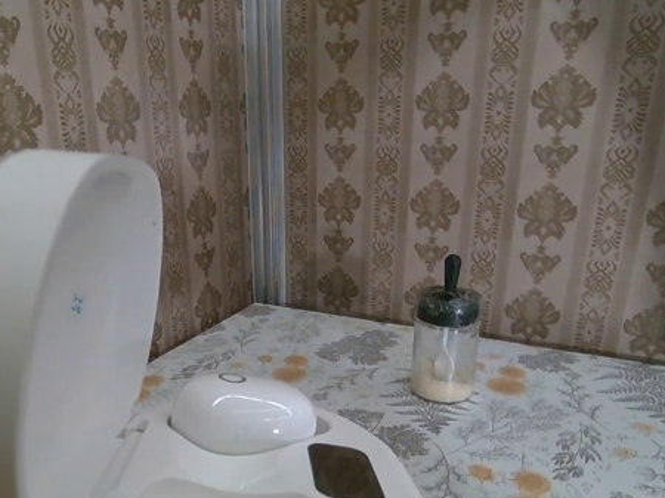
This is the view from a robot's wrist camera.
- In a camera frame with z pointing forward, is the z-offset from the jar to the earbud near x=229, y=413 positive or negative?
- Negative.
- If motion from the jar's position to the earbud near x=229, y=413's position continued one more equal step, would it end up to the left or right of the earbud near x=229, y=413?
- Left.
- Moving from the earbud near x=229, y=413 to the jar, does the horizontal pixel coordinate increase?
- Yes.
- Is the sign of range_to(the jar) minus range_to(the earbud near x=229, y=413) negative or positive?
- Positive.
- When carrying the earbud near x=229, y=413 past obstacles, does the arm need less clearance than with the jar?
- Yes.
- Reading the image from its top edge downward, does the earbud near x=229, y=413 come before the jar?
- No.
